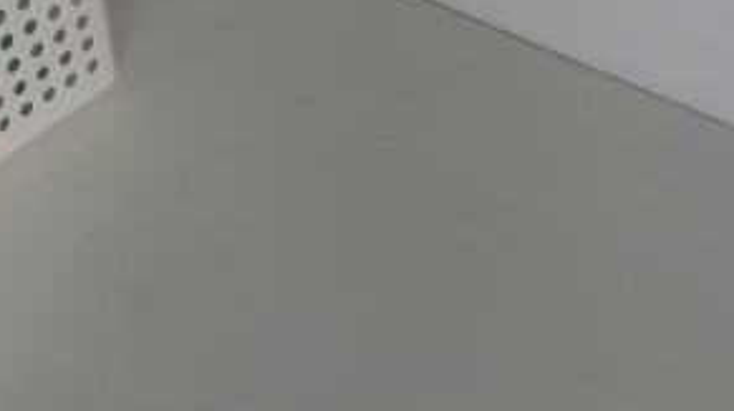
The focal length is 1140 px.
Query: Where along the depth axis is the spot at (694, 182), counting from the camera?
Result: About 608 mm
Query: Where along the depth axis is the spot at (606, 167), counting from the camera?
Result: About 619 mm
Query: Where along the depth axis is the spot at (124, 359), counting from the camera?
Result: About 546 mm
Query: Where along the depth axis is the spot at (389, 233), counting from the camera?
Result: About 593 mm
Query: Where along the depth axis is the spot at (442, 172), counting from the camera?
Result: About 621 mm
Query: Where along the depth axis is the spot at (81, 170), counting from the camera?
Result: About 631 mm
